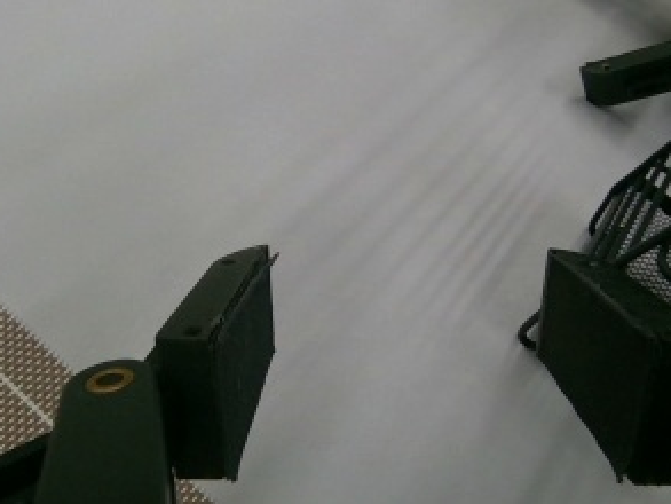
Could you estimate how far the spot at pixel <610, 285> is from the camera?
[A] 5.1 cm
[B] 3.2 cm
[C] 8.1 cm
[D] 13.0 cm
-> C
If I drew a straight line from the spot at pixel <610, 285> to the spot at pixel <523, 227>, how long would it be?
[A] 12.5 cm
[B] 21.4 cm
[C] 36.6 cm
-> A
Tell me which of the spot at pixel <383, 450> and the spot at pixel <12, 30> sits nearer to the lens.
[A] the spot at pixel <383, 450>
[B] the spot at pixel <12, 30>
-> A
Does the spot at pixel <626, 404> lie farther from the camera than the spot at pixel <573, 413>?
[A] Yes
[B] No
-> B
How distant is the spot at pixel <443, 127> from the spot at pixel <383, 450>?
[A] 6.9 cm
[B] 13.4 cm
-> B
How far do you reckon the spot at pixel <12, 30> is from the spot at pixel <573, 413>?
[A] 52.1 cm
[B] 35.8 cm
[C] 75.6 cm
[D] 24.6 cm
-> D
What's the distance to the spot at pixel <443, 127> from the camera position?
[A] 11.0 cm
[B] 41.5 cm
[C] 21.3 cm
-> C
